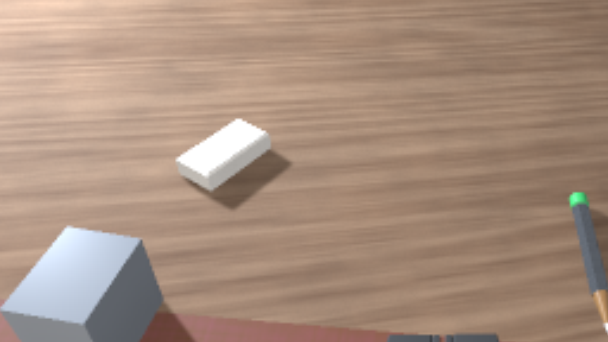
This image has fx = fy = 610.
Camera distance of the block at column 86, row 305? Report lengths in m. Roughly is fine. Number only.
0.24
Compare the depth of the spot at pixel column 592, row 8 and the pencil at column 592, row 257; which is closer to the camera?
pencil at column 592, row 257
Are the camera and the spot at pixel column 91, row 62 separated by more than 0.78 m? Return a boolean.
false
